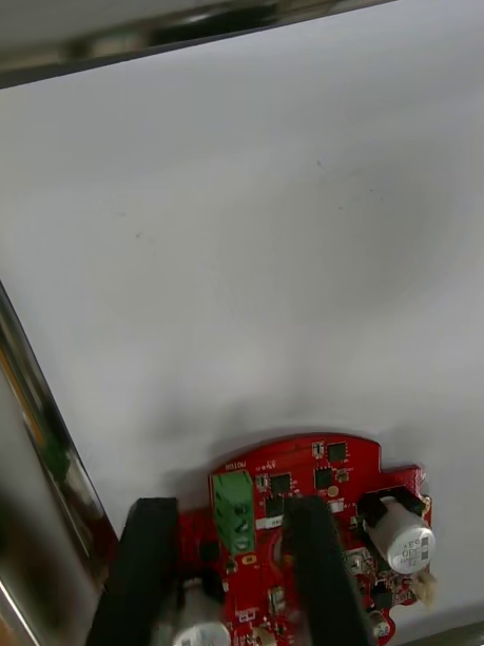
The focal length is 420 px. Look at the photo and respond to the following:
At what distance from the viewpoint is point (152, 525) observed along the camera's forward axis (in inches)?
3.59

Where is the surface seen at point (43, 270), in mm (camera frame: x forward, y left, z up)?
(97, 47, 12)

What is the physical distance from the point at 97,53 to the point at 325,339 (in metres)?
0.086

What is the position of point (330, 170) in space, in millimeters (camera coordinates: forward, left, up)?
(100, -21, 37)

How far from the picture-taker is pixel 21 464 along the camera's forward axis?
107 millimetres

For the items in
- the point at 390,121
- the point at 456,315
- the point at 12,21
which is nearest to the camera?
the point at 12,21

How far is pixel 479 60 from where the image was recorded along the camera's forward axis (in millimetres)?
97

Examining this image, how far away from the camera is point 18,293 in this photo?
3.83 inches

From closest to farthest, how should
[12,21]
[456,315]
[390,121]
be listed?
[12,21], [390,121], [456,315]

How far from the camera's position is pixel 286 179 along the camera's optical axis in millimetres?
99

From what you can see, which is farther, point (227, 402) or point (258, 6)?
point (227, 402)

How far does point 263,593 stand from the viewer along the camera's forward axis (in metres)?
0.128

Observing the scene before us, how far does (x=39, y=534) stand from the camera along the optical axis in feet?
0.381

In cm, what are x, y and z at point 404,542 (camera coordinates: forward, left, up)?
(11.6, -4.5, -6.1)

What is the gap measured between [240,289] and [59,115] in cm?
5.7

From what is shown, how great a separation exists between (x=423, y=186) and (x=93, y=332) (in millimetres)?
92

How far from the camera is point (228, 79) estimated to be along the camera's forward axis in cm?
9.0

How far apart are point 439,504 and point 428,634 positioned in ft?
0.210

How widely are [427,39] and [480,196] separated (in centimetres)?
4.0

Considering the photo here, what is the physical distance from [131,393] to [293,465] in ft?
0.171

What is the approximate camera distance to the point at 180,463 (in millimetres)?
120

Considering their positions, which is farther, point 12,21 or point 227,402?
point 227,402
